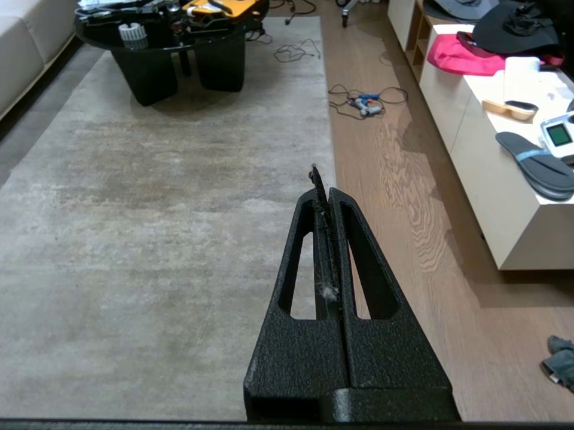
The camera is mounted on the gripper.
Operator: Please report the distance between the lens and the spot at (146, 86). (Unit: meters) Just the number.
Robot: 1.978
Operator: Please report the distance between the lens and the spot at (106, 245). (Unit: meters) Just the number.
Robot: 1.429
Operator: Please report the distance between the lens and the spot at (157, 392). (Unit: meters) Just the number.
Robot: 1.074
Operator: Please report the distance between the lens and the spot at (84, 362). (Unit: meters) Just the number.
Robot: 1.137
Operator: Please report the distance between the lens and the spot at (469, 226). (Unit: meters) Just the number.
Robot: 1.455
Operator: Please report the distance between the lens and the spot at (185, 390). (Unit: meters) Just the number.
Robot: 1.074
